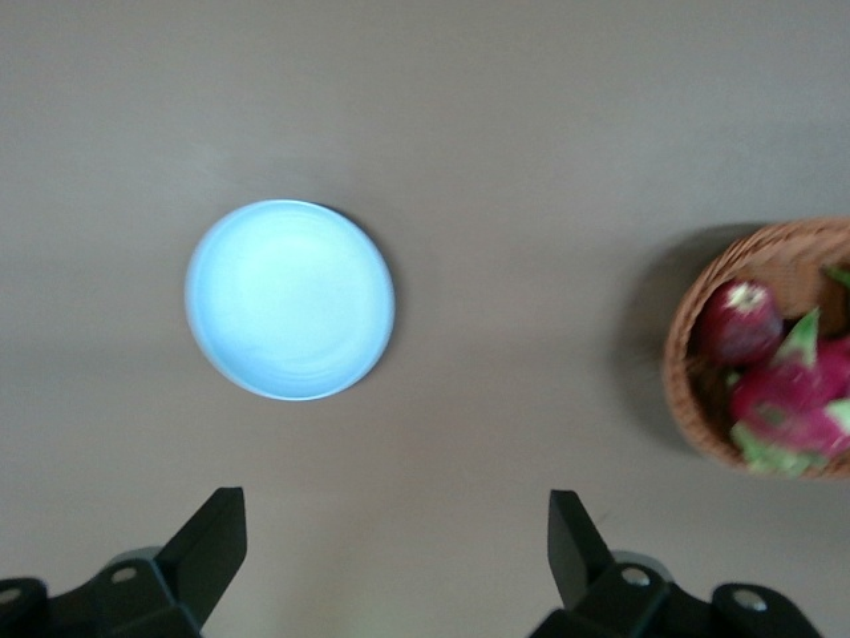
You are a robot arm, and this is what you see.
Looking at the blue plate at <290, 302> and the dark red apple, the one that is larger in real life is the blue plate.
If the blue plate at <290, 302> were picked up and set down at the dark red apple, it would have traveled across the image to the right.
